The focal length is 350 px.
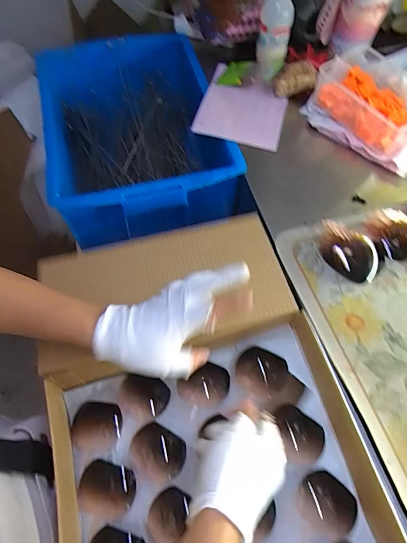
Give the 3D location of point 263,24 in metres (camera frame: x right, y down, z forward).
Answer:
(0.104, -0.432, 0.622)

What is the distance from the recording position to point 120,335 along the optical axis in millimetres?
350

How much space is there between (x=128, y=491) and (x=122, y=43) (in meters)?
0.774

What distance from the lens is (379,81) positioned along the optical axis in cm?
64.4

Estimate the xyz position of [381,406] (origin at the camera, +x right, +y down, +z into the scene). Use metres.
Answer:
(0.196, 0.148, 0.391)

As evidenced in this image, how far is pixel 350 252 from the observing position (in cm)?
48.3

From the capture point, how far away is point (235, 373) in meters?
0.474

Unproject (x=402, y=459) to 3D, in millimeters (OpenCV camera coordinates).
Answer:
(205, 194, 367)

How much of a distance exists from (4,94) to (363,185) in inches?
47.97

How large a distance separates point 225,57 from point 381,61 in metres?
0.281

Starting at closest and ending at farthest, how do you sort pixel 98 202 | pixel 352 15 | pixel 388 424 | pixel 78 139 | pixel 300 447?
pixel 388 424 → pixel 300 447 → pixel 98 202 → pixel 352 15 → pixel 78 139

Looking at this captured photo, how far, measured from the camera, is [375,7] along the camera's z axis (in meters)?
0.587

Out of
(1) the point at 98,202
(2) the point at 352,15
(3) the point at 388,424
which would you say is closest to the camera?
(3) the point at 388,424

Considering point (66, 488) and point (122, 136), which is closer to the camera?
point (66, 488)

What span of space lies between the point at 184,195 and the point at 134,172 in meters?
0.164

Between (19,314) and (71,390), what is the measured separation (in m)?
0.155

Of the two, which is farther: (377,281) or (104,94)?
(104,94)

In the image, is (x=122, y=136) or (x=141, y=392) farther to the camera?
(x=122, y=136)

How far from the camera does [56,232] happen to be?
1.236 m

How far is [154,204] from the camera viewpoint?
1.744ft

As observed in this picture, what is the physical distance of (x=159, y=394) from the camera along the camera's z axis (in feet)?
1.552

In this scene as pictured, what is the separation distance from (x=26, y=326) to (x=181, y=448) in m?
0.239

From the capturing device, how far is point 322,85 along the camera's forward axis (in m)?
0.611
